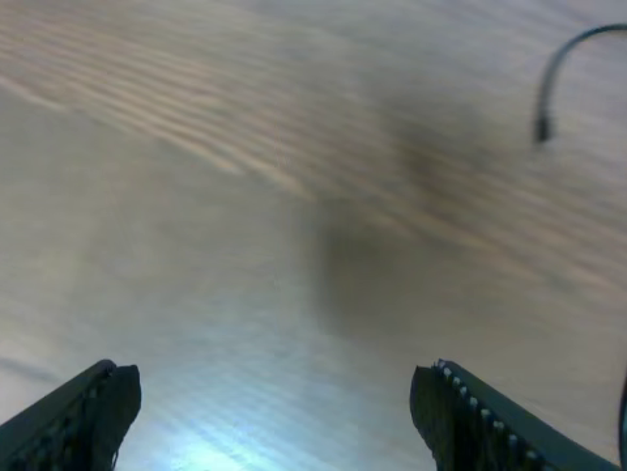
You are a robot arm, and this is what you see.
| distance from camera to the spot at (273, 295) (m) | 0.29 |
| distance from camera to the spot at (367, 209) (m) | 0.31 |
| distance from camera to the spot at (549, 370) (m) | 0.28 |
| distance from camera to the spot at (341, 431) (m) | 0.27 |
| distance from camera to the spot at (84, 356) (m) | 0.28 |
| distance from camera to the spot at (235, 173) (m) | 0.32 |
